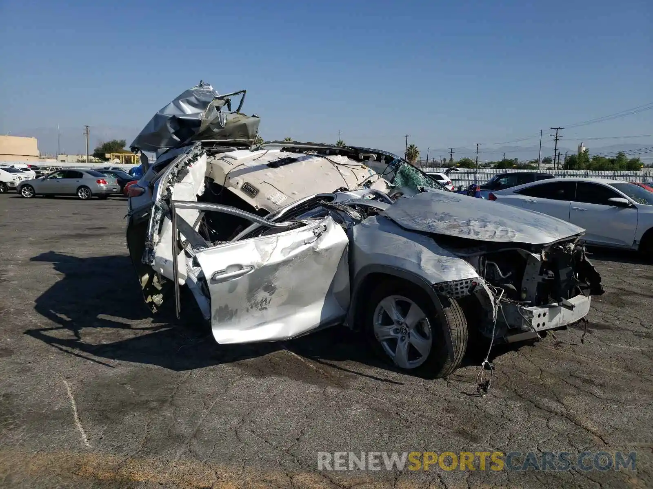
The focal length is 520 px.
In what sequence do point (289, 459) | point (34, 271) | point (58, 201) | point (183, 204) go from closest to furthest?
point (289, 459), point (183, 204), point (34, 271), point (58, 201)

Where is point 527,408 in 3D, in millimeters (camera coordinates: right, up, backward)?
(1448, -1184, -3727)

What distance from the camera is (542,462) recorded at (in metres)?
3.08

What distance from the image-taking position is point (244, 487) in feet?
9.20

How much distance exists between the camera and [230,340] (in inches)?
155

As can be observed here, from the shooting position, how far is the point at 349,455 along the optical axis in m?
3.12

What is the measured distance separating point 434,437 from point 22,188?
25.9m

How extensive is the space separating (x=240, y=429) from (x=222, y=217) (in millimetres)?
3212

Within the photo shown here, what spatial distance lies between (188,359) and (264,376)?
2.61ft

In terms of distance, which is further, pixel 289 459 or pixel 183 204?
pixel 183 204

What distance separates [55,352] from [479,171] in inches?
1560

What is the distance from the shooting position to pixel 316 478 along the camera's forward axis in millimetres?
2910

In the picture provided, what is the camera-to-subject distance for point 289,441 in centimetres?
325

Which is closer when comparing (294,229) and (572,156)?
(294,229)

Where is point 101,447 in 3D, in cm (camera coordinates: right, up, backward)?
(-139, -125, -318)

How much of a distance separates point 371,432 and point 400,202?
7.36 feet

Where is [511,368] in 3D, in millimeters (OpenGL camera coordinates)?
(1574, -1063, -4418)

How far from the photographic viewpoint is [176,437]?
330 cm

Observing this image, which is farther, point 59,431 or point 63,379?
point 63,379

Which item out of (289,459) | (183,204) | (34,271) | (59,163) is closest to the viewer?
(289,459)

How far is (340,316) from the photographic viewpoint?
451 cm

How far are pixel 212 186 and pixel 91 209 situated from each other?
1462 cm

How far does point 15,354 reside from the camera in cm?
465
